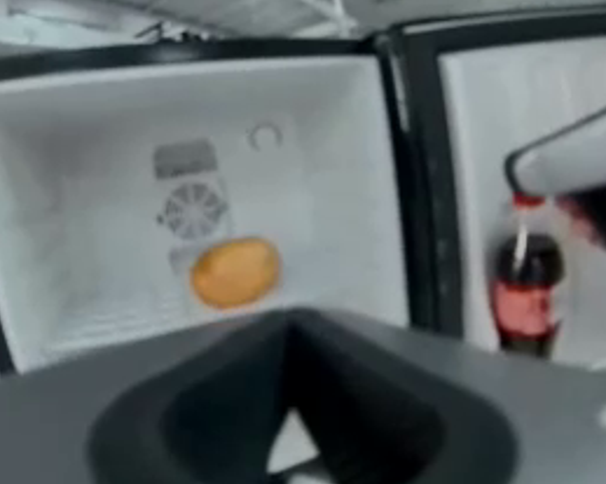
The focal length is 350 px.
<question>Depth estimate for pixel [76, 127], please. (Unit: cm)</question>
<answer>35</answer>
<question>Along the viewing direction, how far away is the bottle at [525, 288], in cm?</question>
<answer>28</answer>
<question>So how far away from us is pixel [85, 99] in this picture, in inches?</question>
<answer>11</answer>
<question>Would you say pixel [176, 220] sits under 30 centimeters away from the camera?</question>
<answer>no</answer>
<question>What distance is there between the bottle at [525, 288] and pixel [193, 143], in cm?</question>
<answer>42</answer>
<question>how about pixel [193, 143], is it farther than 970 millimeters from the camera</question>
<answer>no</answer>
